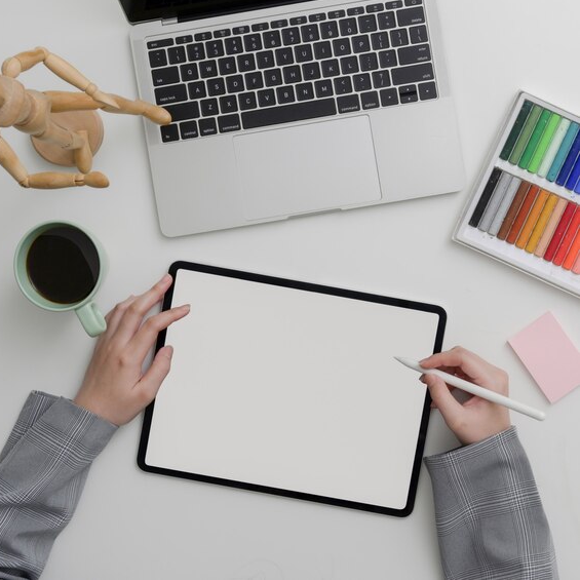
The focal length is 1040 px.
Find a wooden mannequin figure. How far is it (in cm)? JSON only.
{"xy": [49, 119], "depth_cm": 88.8}
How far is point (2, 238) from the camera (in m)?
1.063
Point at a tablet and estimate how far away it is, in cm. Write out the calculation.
Position in the image: (292, 391)
Edges: (171, 366), (427, 416)
Size in the image = √((427 - 171)² + (416 - 366)²) = 261 px
Actual size ≈ 26.1 cm
Depth = focal length × actual size / size in the image = 1040 × 26.1 / 261 = 104.0 cm
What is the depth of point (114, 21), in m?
1.056
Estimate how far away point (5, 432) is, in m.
1.063
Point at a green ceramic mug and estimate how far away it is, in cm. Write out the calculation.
Position in the image: (63, 270)
Edges: (34, 227), (102, 332)
Size in the image = √((102 - 34)² + (332 - 227)²) = 125 px
Actual size ≈ 11.9 cm
Depth = focal length × actual size / size in the image = 1040 × 11.9 / 125 = 99.0 cm
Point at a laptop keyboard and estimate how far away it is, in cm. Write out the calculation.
Position in the image: (293, 69)
Edges: (155, 91), (430, 48)
Size in the image = √((430 - 155)² + (91 - 48)²) = 278 px
Actual size ≈ 27.4 cm
Depth = focal length × actual size / size in the image = 1040 × 27.4 / 278 = 102.5 cm
